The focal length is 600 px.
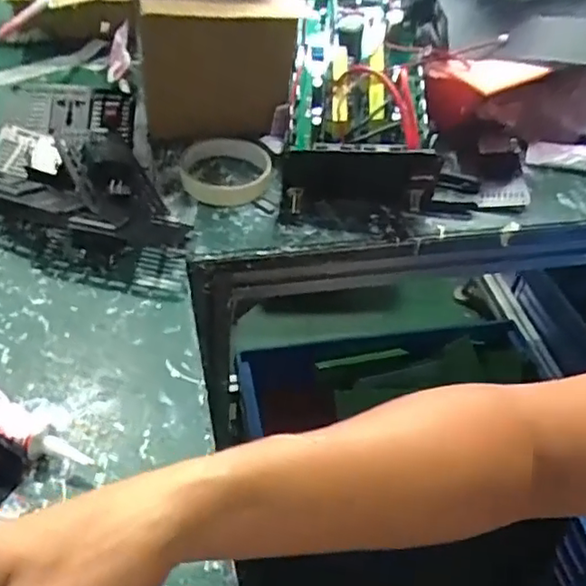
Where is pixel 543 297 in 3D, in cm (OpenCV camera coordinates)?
(53.5, 1.6, 136.7)

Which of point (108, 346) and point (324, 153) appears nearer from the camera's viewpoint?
point (108, 346)

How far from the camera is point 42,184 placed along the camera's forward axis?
0.53 meters

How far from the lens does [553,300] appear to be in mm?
1375

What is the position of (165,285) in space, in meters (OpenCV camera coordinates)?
(-0.104, -0.006, 0.486)

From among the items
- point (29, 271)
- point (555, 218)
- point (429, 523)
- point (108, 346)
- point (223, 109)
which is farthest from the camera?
point (223, 109)

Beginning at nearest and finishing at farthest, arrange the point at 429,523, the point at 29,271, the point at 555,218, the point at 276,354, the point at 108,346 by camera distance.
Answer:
the point at 429,523, the point at 108,346, the point at 29,271, the point at 555,218, the point at 276,354

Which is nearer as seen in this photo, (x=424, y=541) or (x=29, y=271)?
(x=424, y=541)

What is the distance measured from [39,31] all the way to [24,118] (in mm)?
207

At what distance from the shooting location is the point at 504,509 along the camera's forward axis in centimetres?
34.9

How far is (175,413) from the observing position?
0.40 m

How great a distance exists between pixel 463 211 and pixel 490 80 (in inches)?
5.05

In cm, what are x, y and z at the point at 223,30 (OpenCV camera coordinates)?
(-5.5, -20.0, 48.6)

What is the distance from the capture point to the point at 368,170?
20.87 inches

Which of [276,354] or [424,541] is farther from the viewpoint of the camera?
[276,354]

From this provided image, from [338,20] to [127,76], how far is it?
247mm

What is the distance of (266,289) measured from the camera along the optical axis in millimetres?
557

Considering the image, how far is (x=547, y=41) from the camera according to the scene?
0.63m

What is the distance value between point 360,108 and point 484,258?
0.18 meters

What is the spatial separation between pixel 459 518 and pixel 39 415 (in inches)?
10.61

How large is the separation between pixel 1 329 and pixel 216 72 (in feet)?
0.99

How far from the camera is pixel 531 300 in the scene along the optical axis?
137.0 cm

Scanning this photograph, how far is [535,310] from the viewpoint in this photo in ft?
4.53
